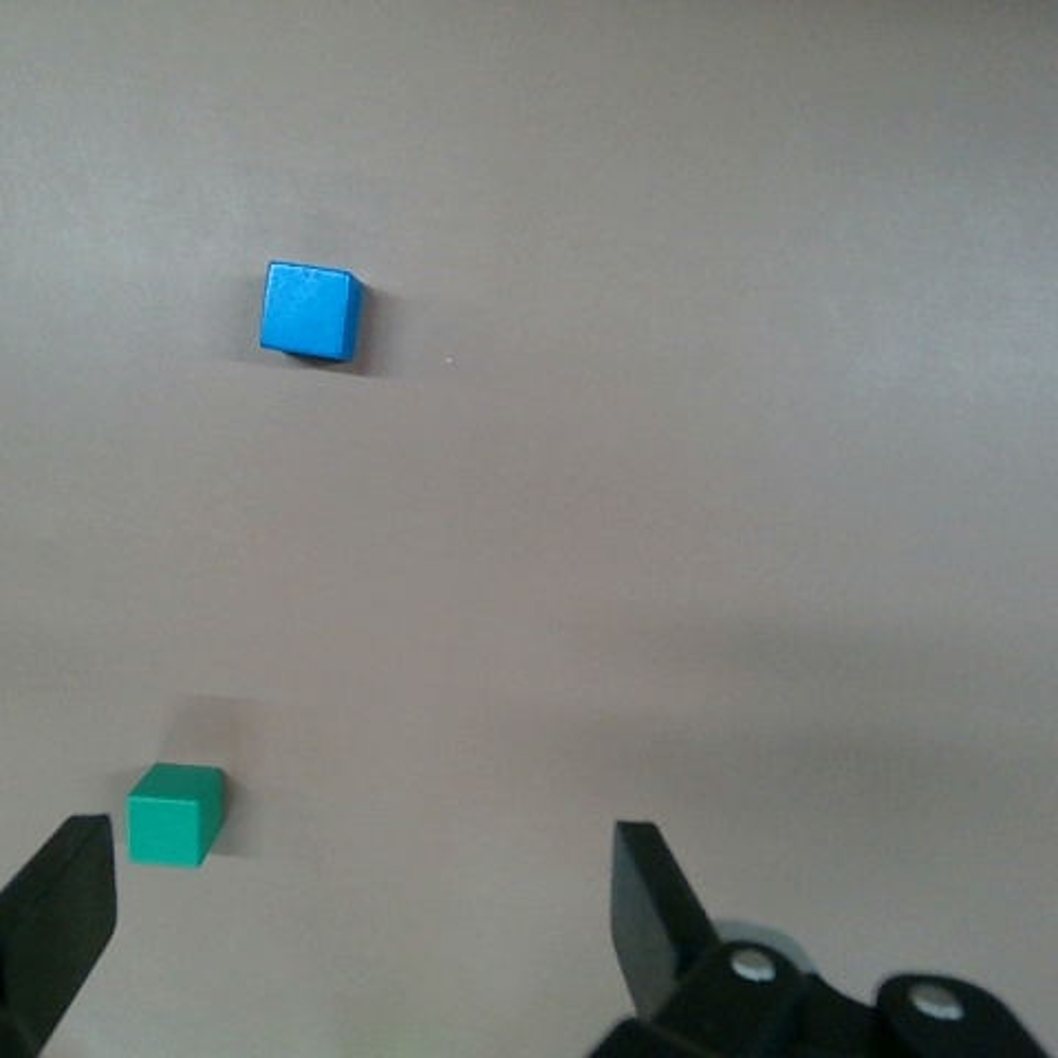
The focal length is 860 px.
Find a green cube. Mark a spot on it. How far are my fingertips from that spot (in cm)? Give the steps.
Where the fingertips would meet: at (372, 843), depth: about 16.4 cm
Green cube: at (175, 803), depth: about 55.2 cm
Ahead = object depth - fingertip depth = 55.2 - 16.4 = 38.8 cm
Right of the fingertips: about -15.4 cm
Down from the fingertips: about 11.6 cm
Distance = sqrt(ahead^2 + right^2 + down^2) = sqrt(38.8^2 + (-15.4)^2 + 11.6^2) = 43.3 cm
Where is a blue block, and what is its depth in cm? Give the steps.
Pixel: (314, 303)
Edge pixels: (262, 303), (358, 319)
Span in the image = sqrt((358 - 262)^2 + (319 - 303)^2) = 97 px
Actual span: about 5.6 cm
Depth = focal length * actual span / span in the image = 860 * 5.6 / 97 = 49.6 cm
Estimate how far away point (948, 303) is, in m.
0.52
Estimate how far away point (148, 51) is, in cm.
51.8
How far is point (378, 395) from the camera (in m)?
0.55
